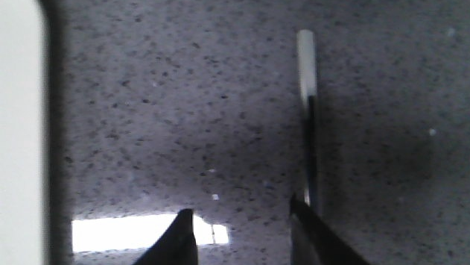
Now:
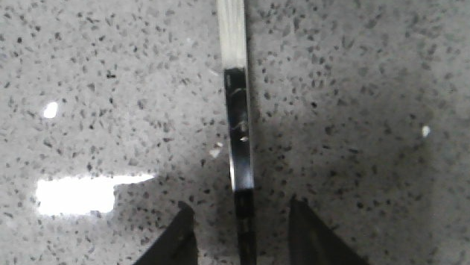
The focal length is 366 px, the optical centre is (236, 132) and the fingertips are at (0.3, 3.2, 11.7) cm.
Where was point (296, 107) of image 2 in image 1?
[346, 116]
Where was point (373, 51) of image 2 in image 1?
[398, 80]
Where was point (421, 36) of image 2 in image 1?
[429, 70]
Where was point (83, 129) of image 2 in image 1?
[202, 132]
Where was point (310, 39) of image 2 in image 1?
[356, 72]
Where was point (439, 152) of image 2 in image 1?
[441, 146]
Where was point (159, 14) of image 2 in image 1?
[258, 57]
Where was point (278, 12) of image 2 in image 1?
[336, 55]
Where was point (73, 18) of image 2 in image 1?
[201, 59]
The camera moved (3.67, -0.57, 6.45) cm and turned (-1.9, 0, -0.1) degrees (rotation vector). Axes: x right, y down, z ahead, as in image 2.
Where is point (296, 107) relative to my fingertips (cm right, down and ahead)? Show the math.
Same point in image 1: (346, 116)
Lens distortion: small
Corrected for the turn = (346, 116) rotated by (1.9, 0, 0.1) degrees = (346, 104)
Disparity in x = 346 - 296 = 50 px
Pixels from centre = 346 - 236 = 110 px
Depth = (focal length × move right - pixels from centre × move ahead) / disparity = (366 × 3.67 - 110 × 6.45) / 50 = (1343.22 - 709.5) / 50 = 633.72 / 50 = 12.7 cm
Right of the camera = (x - centre x) × depth / focal length = (296 - 236) × 12.7 / 366 = 2.1 cm
Down from the camera = (y - centre y) × depth / focal length = (107 - 132) × 12.7 / 366 = -0.9 cm
Offset = (right, down, depth) - fingertips = (2.1, -0.9, 12.7) - (0.3, 3.2, 11.7) = (1.8, -4.1, 1.0) cm
Would the fingertips close on that exact spot? no
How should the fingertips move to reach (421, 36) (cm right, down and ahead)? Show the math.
Same point in image 1: (429, 70)
Lens distortion: small
Corrected for the turn = (429, 70) rotated by (1.9, 0, 0.1) degrees = (430, 58)
Disparity in y = 58 - 36 = 22 px
Pixels from centre = 58 - 132 = -74 px
Depth = (focal length × move down - pixels from centre × move ahead) / disparity = (366 × (-0.57) - (-74) × 6.45) / 22 = (-208.62 - (-477.3)) / 22 = 268.68 / 22 = 12.2 cm
Right of the camera = (x - centre x) × depth / focal length = (421 - 236) × 12.2 / 366 = 6.2 cm
Down from the camera = (y - centre y) × depth / focal length = (36 - 132) × 12.2 / 366 = -3.2 cm
Offset = (right, down, depth) - fingertips = (6.2, -3.2, 12.2) - (0.3, 3.2, 11.7) = (5.9, -6.4, 0.5) cm
Would the fingertips close on that exact spot? no
